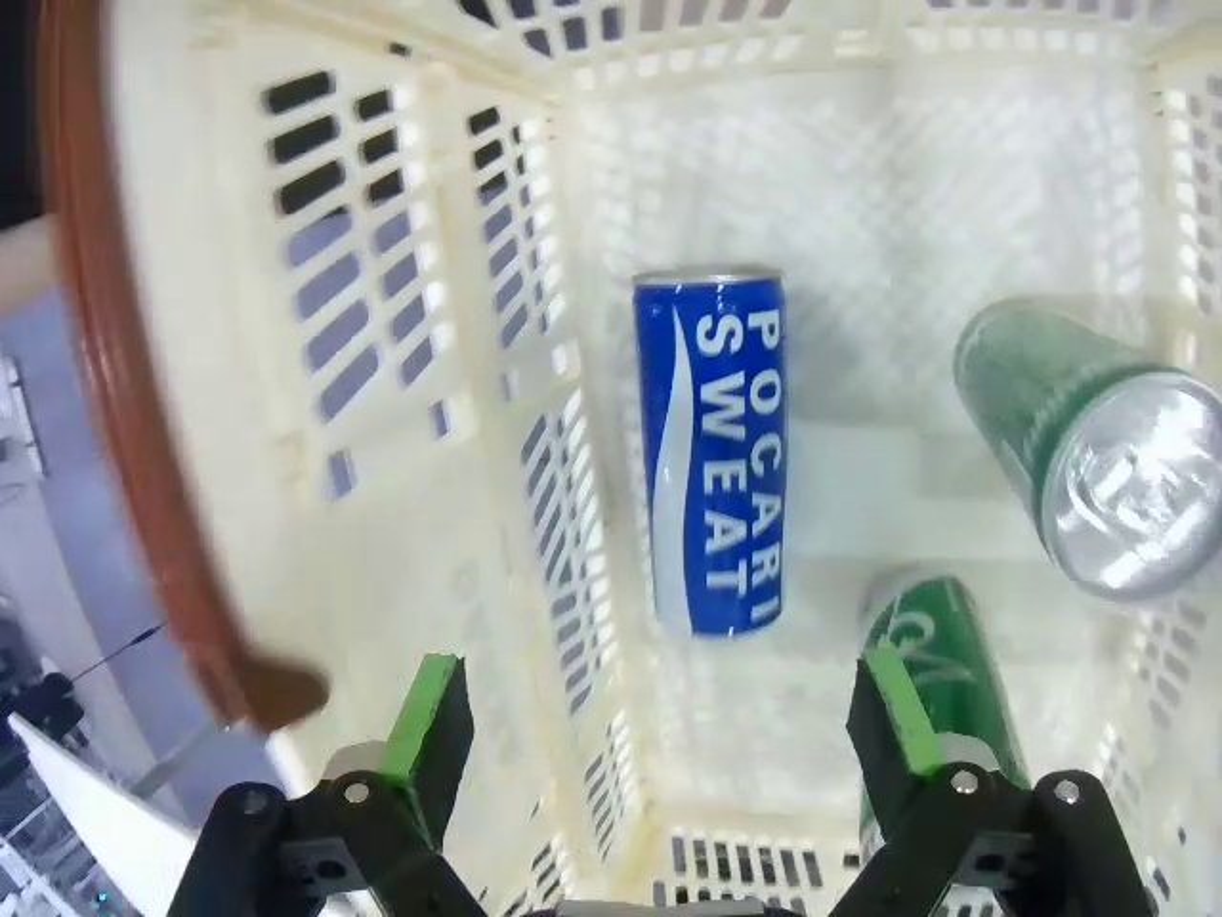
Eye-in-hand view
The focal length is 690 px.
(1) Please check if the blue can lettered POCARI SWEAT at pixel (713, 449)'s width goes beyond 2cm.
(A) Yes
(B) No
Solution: A
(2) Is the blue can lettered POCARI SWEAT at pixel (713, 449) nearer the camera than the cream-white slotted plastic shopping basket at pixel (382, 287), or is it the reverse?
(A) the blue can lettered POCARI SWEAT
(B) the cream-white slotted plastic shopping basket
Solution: B
